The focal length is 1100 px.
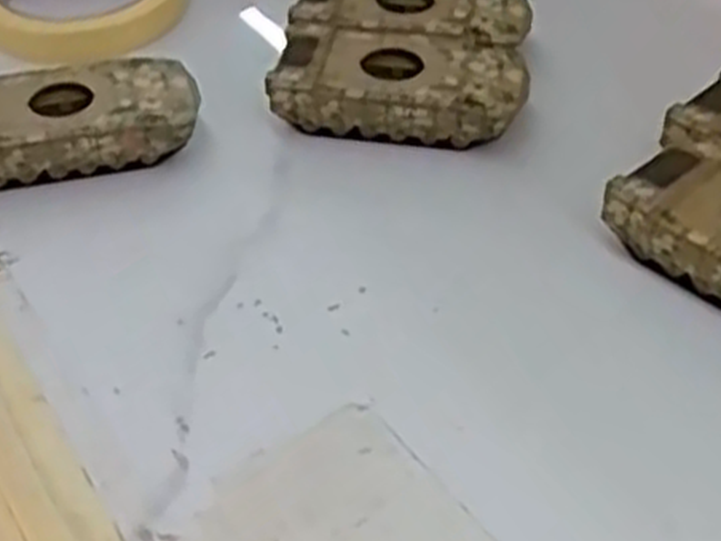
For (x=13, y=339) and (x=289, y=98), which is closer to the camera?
(x=13, y=339)

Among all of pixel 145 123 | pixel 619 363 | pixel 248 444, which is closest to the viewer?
pixel 248 444

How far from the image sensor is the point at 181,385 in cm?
34.3

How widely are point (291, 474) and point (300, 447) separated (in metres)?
0.010

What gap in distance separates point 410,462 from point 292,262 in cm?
9.3

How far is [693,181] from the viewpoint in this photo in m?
0.381

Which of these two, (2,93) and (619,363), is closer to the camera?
(619,363)

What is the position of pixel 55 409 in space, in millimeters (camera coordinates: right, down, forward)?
(-95, 43, 334)

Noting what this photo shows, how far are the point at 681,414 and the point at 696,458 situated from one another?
1.7 cm

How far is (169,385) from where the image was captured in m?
0.342

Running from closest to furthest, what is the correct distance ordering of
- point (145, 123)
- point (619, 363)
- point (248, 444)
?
point (248, 444) → point (619, 363) → point (145, 123)

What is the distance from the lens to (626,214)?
1.236 ft

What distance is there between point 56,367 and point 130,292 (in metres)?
0.039

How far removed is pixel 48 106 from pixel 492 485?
9.02 inches

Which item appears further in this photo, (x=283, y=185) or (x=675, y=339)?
(x=283, y=185)

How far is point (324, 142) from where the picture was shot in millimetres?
439

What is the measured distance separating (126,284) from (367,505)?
12.1 centimetres

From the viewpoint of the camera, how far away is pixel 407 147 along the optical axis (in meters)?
0.438

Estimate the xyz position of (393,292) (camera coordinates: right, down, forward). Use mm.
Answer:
(11, 8, 380)

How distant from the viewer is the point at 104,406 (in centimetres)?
33.5

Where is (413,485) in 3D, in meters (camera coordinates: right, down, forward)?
(0.015, 0.062, 0.318)

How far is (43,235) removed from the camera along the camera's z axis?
39.9 centimetres

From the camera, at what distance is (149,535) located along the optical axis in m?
0.300
